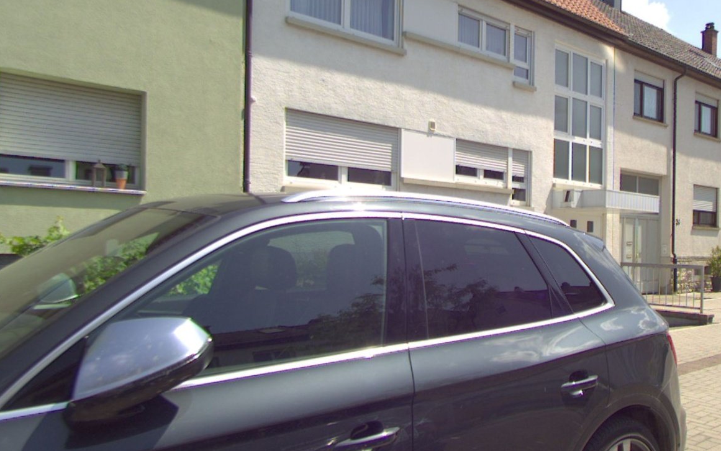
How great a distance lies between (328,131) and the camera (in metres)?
11.0

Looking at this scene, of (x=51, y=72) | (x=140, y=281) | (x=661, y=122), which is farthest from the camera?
(x=661, y=122)

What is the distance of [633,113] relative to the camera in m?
16.5

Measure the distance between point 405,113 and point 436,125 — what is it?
773 millimetres

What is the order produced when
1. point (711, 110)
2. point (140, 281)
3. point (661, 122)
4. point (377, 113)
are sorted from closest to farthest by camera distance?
1. point (140, 281)
2. point (377, 113)
3. point (661, 122)
4. point (711, 110)

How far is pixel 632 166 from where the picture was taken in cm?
1662

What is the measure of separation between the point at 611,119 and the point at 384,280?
46.6 feet

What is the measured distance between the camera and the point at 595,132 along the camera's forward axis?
1607 centimetres

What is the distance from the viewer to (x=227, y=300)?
10.7ft

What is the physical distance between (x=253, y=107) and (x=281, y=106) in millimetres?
467

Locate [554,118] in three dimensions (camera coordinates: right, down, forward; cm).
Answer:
(466, -247, 1446)

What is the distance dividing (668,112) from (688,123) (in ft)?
3.98

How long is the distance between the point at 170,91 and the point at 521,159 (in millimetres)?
7880

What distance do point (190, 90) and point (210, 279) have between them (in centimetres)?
799

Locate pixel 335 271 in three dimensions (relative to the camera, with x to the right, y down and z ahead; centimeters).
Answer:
(-8, 14, 197)

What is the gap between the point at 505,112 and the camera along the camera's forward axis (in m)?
13.5

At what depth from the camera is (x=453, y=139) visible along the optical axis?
12.6 metres

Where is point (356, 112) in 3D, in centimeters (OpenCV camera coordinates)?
(-3, -197, 1135)

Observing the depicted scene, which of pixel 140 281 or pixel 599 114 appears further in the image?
pixel 599 114

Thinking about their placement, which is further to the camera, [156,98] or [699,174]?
[699,174]

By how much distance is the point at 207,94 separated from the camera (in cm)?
972

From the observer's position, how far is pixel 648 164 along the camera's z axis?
55.3 feet

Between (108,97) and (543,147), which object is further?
(543,147)
